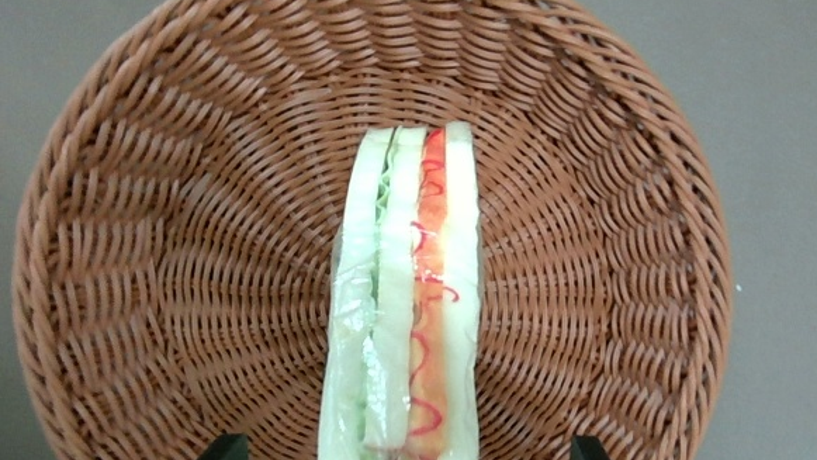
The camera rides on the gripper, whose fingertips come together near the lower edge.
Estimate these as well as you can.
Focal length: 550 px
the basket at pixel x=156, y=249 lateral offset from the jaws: Left by 12.8 cm.
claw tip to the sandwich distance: 3.9 cm.
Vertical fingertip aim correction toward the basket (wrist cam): Up.
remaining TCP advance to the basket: 10.3 cm.
